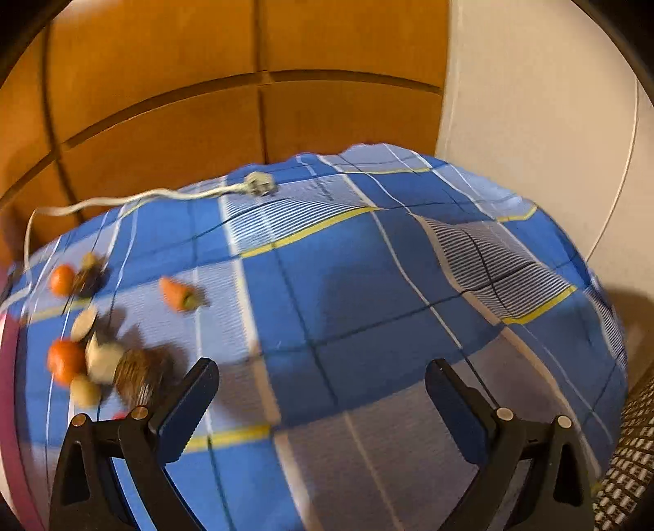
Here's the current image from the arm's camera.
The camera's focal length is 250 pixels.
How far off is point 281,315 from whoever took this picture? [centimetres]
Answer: 18 centimetres
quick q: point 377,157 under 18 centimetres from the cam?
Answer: no
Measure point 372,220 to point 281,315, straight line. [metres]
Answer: 0.12 metres
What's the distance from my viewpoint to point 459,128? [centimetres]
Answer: 41 centimetres
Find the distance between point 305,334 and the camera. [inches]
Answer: 7 inches
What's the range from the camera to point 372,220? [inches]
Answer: 9 inches
